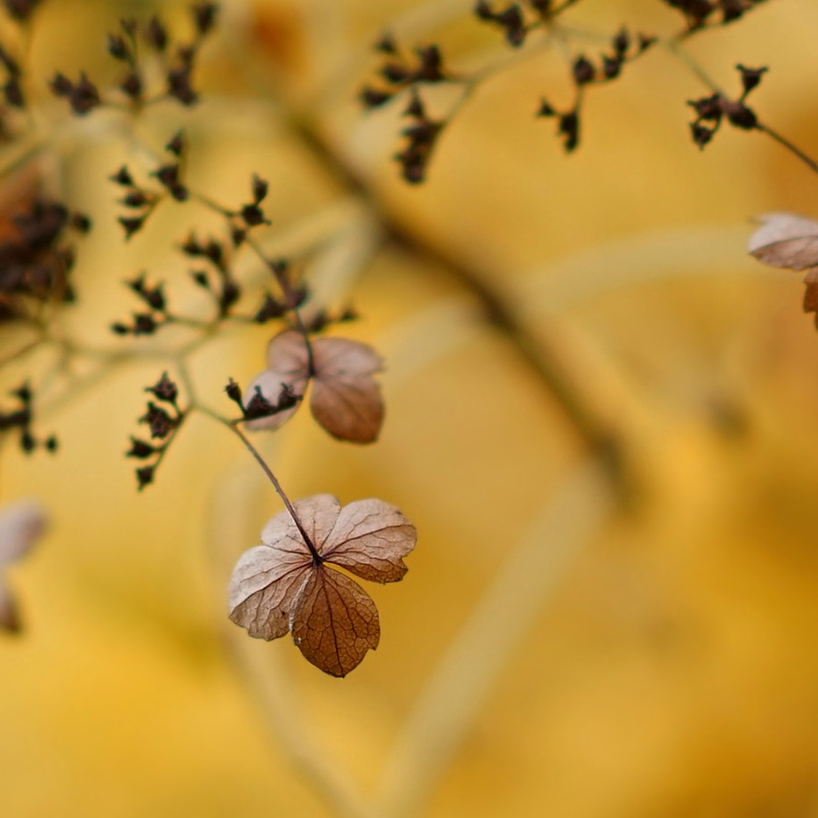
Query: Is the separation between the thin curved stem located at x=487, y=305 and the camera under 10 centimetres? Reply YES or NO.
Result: NO
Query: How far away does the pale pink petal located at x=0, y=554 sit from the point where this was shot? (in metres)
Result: 0.241 metres
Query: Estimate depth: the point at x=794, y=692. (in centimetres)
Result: 36.0 centimetres
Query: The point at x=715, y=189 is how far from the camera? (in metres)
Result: 0.355 metres
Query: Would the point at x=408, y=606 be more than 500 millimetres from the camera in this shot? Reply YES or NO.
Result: NO
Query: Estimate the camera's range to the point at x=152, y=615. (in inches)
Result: 14.7 inches
